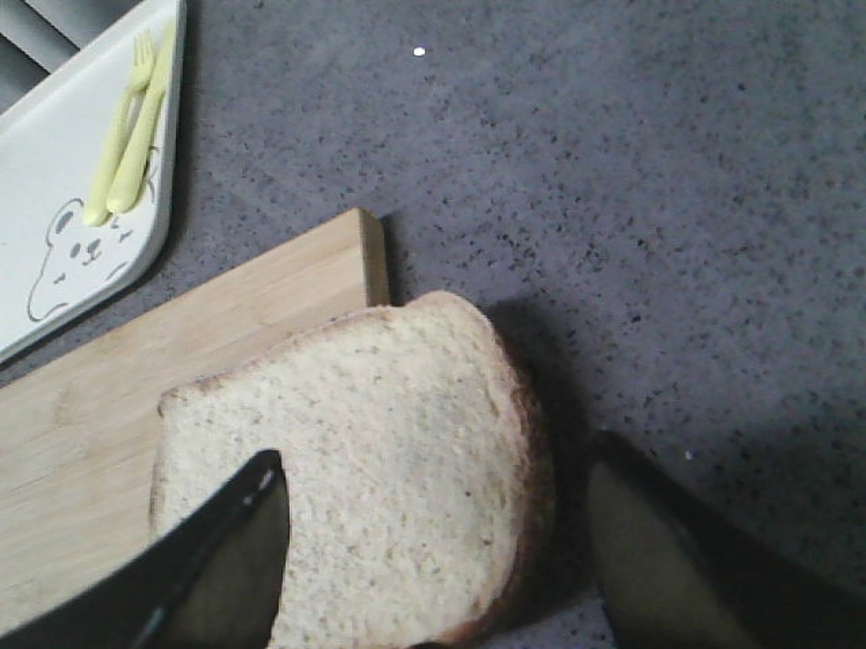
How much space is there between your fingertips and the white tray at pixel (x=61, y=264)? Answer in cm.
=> Approx. 36.9 cm
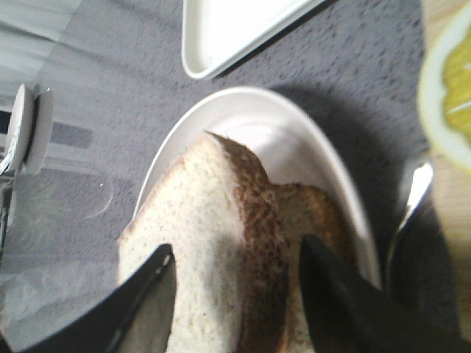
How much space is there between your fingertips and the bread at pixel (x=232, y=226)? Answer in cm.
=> Approx. 1.5 cm
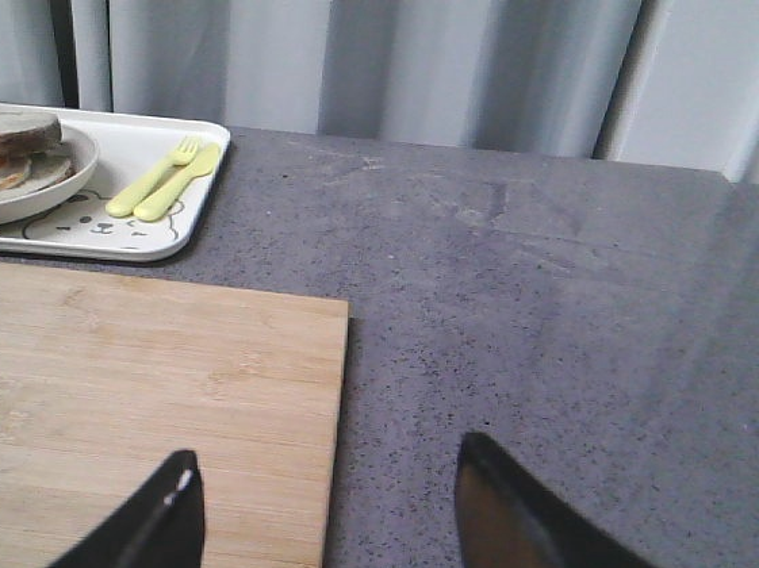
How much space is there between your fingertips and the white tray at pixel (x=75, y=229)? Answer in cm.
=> Approx. 44.9 cm
